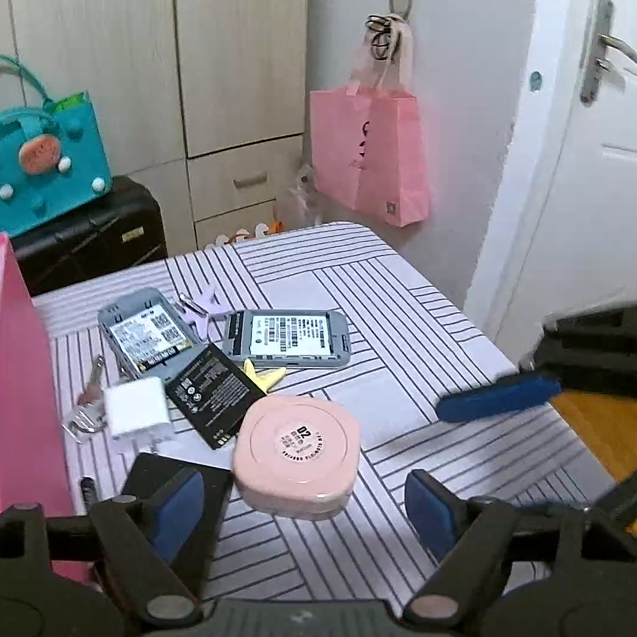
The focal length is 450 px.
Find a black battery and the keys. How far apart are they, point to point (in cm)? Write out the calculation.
Black battery: pixel (212, 392), depth ≈ 29.7 cm
Keys: pixel (88, 404), depth ≈ 29.6 cm
Difference across the image ≈ 9.2 cm
Depth difference = 29.7 - 29.6 = 0.1 cm
Distance = √(difference across the image² + depth difference²) = √(9.2² + 0.1²) = 9.2 cm
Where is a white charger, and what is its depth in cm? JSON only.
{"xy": [137, 413], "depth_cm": 27.5}
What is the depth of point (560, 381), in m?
0.174
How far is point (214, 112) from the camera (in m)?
0.952
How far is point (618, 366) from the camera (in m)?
0.151
